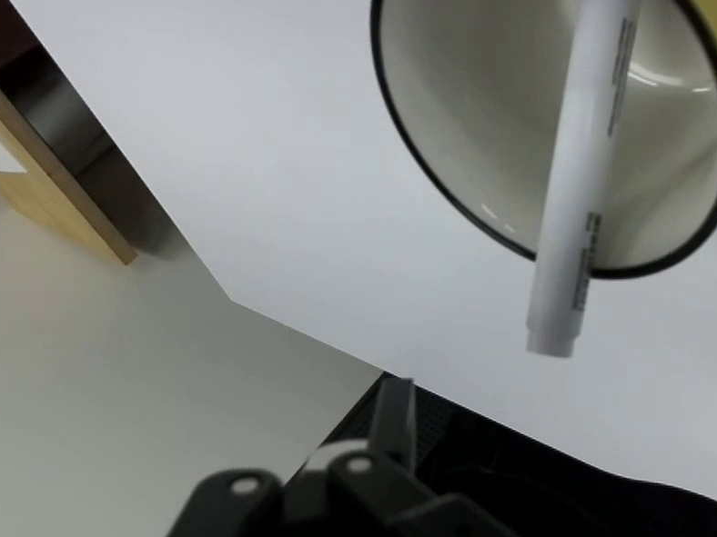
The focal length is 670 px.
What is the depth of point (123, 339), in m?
1.137
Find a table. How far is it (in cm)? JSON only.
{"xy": [270, 174], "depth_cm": 46.5}
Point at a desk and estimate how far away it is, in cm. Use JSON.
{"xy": [57, 200], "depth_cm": 113.7}
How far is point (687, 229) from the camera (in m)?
0.158
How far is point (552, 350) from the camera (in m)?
0.182
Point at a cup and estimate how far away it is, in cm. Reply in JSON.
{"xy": [479, 118], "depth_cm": 20.3}
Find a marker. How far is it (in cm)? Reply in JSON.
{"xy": [584, 149], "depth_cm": 17.4}
